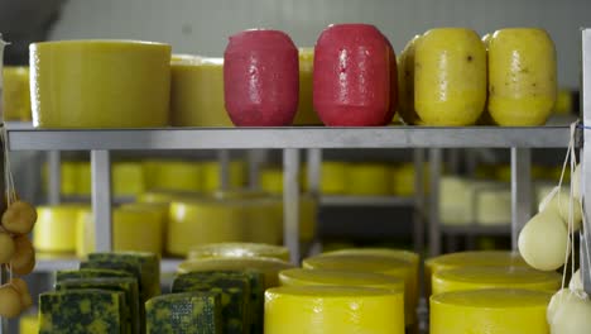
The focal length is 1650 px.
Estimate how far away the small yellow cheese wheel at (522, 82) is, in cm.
303.5
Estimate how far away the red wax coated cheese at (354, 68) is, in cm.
303.5
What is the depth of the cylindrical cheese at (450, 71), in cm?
303.8
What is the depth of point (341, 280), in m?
3.192
